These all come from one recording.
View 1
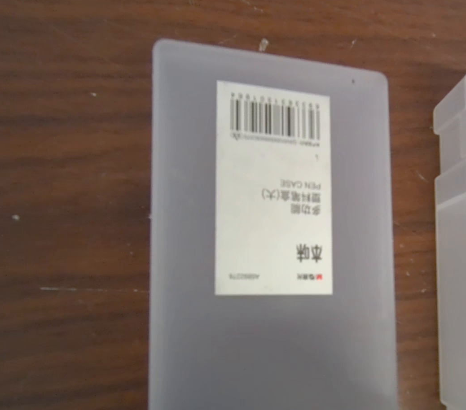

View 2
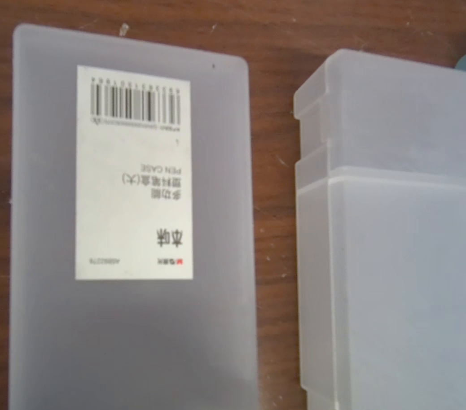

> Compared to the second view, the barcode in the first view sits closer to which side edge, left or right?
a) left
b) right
b) right
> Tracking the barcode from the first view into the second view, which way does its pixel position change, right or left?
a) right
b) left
b) left
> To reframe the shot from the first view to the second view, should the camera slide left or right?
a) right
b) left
a) right
